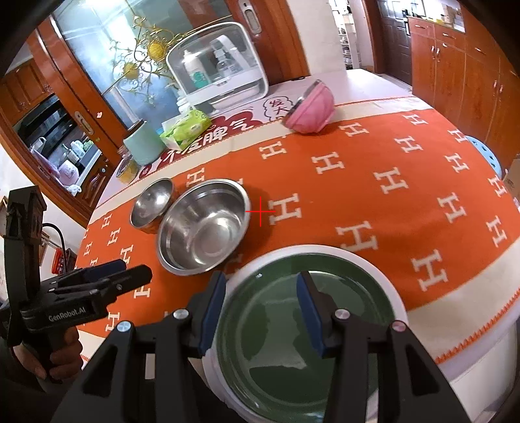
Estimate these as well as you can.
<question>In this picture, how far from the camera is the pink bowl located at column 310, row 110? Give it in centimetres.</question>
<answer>28.6 centimeters.</answer>
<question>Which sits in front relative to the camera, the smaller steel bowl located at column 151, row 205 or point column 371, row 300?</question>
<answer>Point column 371, row 300.</answer>
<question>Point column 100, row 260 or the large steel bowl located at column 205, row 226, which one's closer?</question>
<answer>The large steel bowl located at column 205, row 226.</answer>
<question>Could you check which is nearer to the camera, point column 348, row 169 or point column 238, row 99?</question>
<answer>Point column 348, row 169.</answer>
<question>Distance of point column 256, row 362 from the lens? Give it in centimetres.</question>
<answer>17.0 centimeters.</answer>
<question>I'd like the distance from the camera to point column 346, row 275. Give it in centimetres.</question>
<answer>17.6 centimeters.</answer>
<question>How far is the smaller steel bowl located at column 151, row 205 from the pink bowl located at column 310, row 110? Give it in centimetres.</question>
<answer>34.0 centimeters.</answer>
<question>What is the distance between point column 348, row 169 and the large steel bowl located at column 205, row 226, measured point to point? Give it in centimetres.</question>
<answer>25.0 centimeters.</answer>
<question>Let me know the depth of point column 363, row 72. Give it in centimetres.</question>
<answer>50.1 centimeters.</answer>
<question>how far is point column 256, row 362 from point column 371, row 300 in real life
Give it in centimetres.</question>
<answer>13.0 centimeters.</answer>
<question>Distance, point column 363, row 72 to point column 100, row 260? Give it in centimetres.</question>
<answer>103.7 centimeters.</answer>
